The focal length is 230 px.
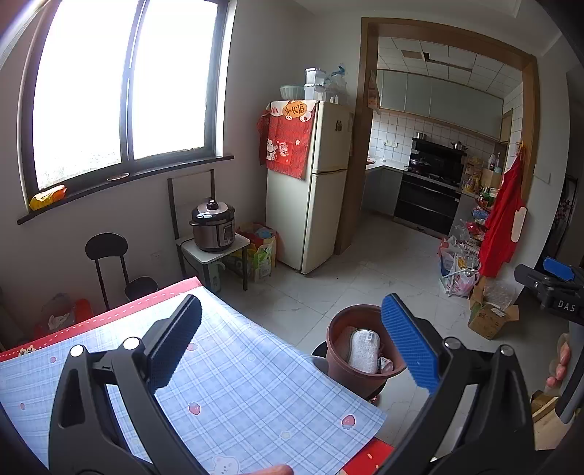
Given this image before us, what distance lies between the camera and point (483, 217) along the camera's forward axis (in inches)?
72.04

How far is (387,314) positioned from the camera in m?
0.102

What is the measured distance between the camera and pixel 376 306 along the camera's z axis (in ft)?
2.121

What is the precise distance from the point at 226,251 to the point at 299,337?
2.321 feet

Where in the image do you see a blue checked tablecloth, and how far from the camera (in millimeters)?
[234,387], 367 millimeters

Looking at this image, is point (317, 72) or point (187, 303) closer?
point (187, 303)

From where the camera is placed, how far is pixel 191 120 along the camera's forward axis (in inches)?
54.14

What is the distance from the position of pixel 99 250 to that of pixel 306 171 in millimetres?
1362

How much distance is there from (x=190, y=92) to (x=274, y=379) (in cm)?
171.8

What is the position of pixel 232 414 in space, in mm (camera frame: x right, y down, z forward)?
(-113, 339, 311)

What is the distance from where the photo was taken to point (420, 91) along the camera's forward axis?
2405mm

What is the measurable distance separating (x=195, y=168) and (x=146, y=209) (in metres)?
0.436

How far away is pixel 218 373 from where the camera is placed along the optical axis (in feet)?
1.283

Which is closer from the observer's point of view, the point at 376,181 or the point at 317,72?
the point at 317,72

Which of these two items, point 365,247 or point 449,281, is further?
point 365,247

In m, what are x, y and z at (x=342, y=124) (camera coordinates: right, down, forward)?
(0.374, -0.813, 1.500)

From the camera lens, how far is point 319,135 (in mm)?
1369

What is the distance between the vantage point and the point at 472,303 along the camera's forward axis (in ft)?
4.919
